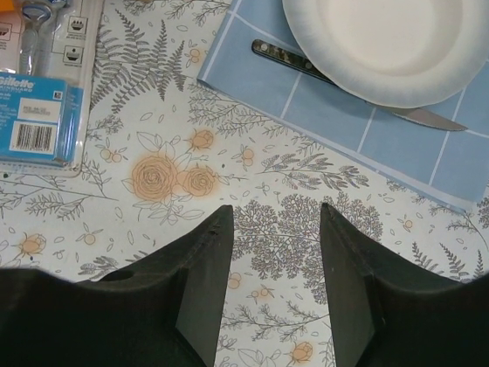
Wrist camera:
gripper has to go right for the plate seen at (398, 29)? Answer yes or no.
Answer:
yes
Checking: how far is the plate from my camera right now in centimeters? Tell me briefly.
Answer:
The depth at the plate is 34.4 centimetres.
